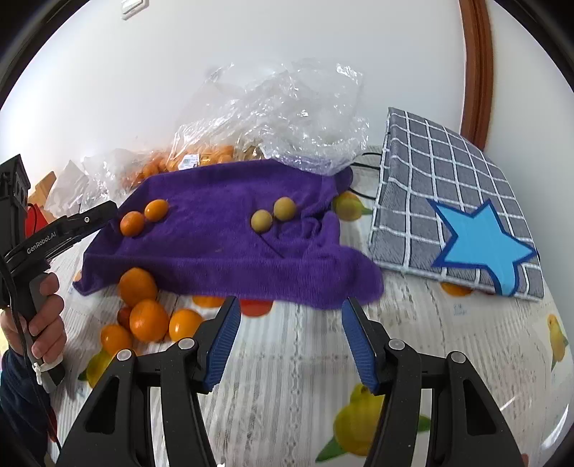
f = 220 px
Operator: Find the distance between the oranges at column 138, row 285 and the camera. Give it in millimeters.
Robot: 174 millimeters
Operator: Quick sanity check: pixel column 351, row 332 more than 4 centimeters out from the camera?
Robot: yes
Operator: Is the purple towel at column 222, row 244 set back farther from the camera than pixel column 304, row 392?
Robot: yes
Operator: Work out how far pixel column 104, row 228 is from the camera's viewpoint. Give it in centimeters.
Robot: 24.6 centimeters
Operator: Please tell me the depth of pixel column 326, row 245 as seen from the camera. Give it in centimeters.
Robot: 18.3 centimeters
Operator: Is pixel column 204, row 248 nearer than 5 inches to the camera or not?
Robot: no
